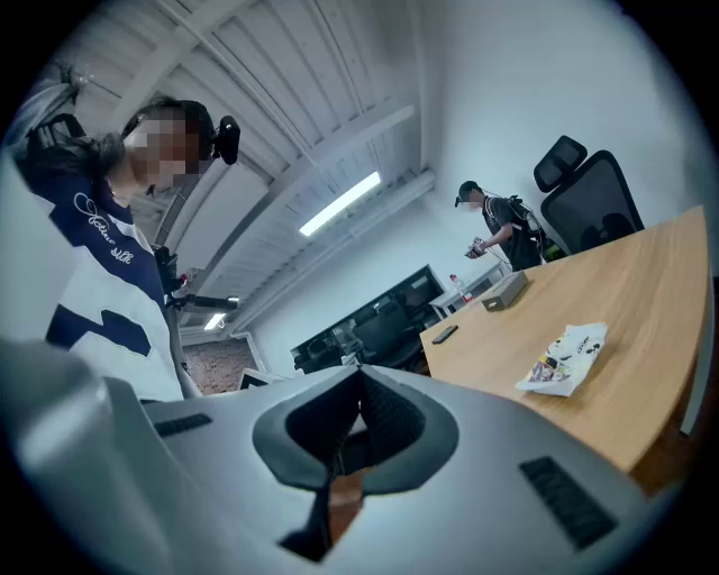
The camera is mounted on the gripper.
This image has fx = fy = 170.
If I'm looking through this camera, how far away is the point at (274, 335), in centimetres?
Roughly 377 centimetres
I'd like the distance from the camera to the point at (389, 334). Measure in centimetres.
Roughly 218 centimetres
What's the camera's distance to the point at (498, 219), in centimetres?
Roughly 108 centimetres
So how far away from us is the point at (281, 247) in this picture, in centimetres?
Roughly 295 centimetres
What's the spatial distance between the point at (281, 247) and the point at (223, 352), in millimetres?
Roughly 2952 millimetres
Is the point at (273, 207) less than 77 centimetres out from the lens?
No
